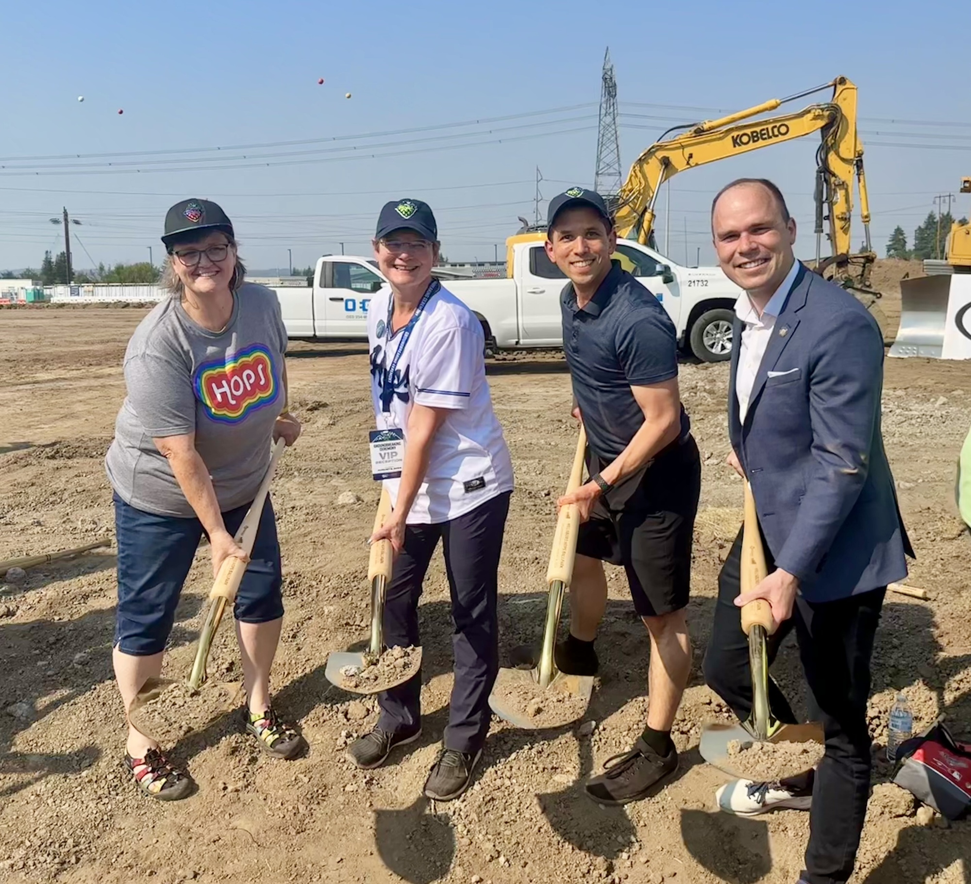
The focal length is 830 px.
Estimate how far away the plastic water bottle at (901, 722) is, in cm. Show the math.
Edge pixels: (899, 693), (893, 761)
Real size ≈ 25.6 cm
Size in the image = √((899 − 893)² + (761 − 693)²) = 68 px
Depth = focal length × real size / size in the image = 830 × 25.6 / 68 = 312.5 cm
